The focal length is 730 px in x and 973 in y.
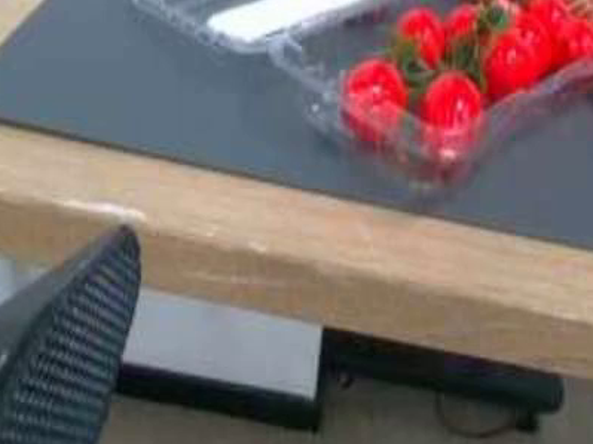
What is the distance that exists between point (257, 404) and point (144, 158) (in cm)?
91.7

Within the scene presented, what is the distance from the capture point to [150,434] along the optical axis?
1.143 meters

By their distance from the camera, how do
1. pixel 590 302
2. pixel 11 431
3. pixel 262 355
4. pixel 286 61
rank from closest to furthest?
1. pixel 11 431
2. pixel 590 302
3. pixel 286 61
4. pixel 262 355

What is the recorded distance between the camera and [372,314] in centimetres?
25.1

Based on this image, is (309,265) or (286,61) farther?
(286,61)

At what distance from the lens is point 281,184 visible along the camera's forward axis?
0.275 metres

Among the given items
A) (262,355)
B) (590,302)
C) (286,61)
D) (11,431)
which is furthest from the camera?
(262,355)

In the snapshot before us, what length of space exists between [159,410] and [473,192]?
3.152ft

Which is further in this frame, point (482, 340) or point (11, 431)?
point (482, 340)

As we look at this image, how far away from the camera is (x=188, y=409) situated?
1179 millimetres

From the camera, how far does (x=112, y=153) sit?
0.907 feet

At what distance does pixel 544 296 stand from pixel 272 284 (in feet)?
0.313

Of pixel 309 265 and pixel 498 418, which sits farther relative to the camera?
pixel 498 418

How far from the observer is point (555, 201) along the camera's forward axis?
0.939ft

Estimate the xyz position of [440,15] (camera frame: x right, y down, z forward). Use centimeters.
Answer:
(7.8, -8.3, 37.6)

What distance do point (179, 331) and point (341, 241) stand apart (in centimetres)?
90.4

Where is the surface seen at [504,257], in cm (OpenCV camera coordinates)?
(7.8, 1.0, 26.0)

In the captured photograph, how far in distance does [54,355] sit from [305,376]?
1.057m

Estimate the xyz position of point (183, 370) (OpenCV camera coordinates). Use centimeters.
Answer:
(-17.1, 17.5, 116.2)

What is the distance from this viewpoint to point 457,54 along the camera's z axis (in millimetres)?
330

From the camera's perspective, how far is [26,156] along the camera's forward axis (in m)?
0.270

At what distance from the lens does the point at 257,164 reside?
0.281 m

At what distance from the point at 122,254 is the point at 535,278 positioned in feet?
0.583
